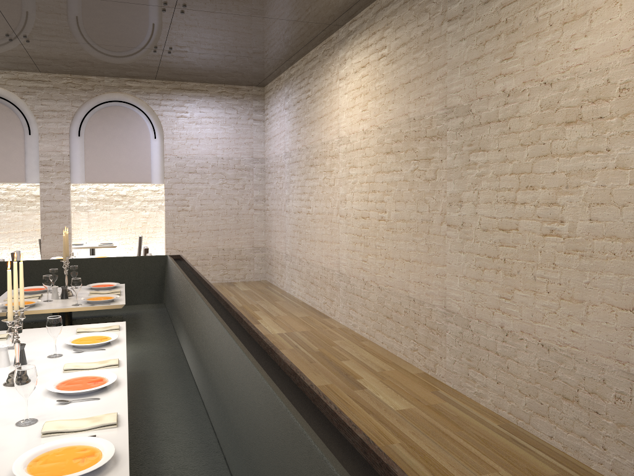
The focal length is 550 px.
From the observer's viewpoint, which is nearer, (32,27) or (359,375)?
(359,375)

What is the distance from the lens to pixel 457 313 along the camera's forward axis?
4717 millimetres

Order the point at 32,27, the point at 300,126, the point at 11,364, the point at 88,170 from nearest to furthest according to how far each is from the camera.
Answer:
the point at 11,364 → the point at 32,27 → the point at 300,126 → the point at 88,170

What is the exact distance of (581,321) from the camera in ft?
11.3

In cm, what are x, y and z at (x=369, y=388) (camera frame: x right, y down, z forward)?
(46, 152, 479)

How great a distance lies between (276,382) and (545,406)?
2391 millimetres

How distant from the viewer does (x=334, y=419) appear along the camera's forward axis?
178 centimetres

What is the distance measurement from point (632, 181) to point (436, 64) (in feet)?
7.63

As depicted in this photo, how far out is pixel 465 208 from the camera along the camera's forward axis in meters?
4.57

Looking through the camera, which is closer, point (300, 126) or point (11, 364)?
point (11, 364)

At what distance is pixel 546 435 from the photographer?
3.74 m

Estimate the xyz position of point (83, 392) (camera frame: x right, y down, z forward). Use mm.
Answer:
(-1085, 821, 2546)

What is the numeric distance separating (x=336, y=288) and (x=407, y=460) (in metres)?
3.96

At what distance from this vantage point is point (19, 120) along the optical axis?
377 inches

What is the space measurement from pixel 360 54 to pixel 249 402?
16.9ft

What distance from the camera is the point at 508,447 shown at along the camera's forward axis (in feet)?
12.0

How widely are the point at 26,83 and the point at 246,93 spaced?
3.88m

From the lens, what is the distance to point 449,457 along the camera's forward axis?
139 inches

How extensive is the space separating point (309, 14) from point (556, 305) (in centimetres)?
453

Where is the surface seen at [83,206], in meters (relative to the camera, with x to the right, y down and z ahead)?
(-4.79, -0.17, 11.25)

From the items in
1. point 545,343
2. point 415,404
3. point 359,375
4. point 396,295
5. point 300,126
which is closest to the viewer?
point 545,343

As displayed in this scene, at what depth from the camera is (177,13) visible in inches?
256

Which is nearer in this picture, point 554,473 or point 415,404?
point 554,473
